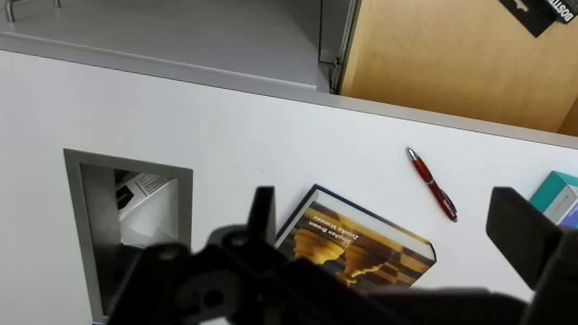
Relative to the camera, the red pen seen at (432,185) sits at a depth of 49 centimetres.
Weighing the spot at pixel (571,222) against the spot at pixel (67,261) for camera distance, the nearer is the spot at pixel (571,222).
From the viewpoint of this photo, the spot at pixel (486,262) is 57 centimetres away.
